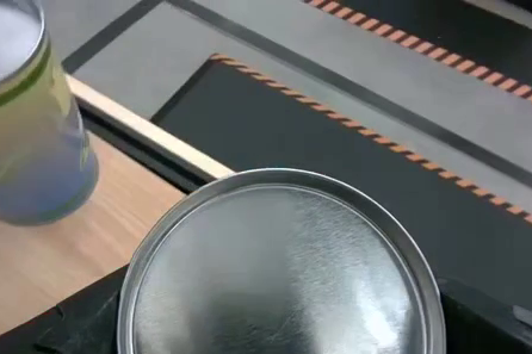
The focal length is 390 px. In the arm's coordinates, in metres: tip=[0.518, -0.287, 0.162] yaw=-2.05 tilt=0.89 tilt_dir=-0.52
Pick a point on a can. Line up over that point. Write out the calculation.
Can: at (282, 303)
Where the gripper would land: (285, 277)
Error right in the picture ≈ -0.004 m
Error up in the picture ≈ -0.013 m
Picture right, in the arm's axes = (cos(yaw), sin(yaw)) = (cos(-2.05), sin(-2.05)) = (-0.461, -0.887)
Picture up, in the arm's axes = (-sin(yaw), cos(yaw)) = (0.887, -0.461)
Move = error right × picture right + error up × picture up = -0.004 × (-0.461, -0.887) + (-0.013) × (0.887, -0.461) = (-0.010, 0.010) m
Target = tip + move = (0.518, -0.287) + (-0.010, 0.010) = (0.508, -0.277) m
Length of the move = √((-0.010)² + 0.010²) = 0.014 m
Lined up to begin with (within 0.02 m)? 0.014 < 0.02, so yes
